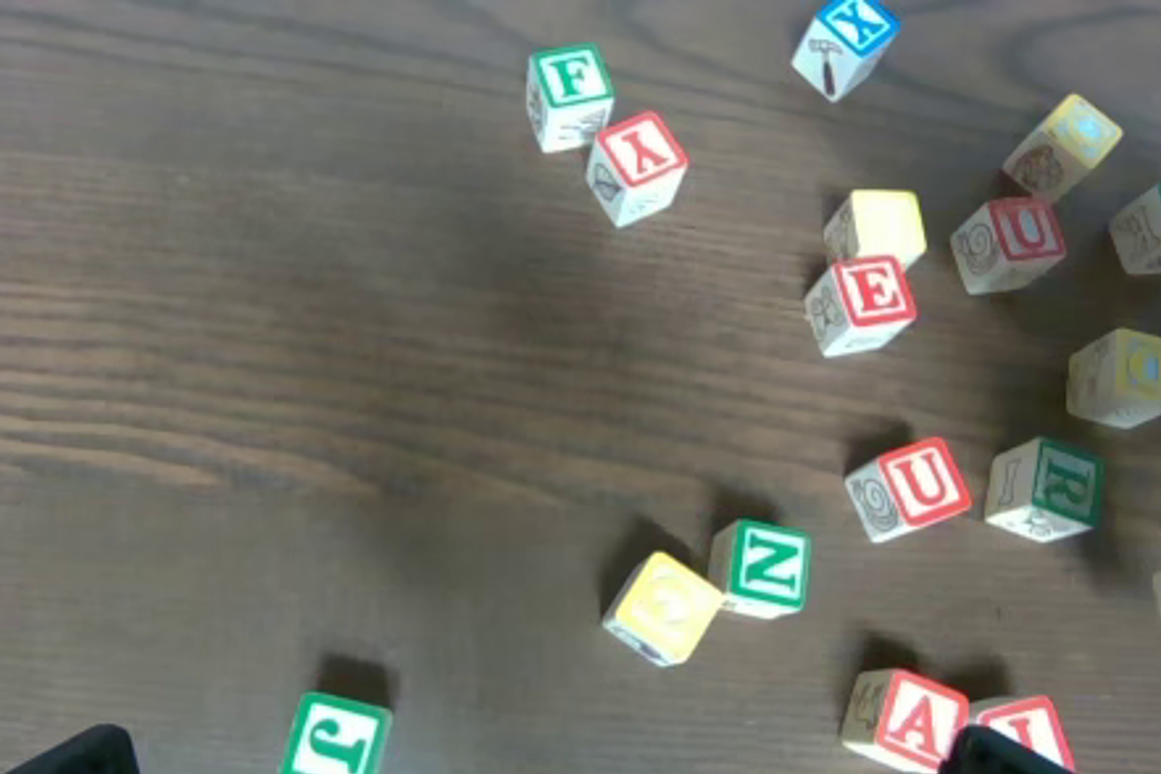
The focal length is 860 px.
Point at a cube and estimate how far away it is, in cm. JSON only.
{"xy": [909, 490], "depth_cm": 32.8}
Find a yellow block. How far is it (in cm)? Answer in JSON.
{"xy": [1080, 127], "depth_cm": 38.2}
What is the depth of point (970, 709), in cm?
31.8
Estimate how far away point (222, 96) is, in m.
0.38
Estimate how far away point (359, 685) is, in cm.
31.9
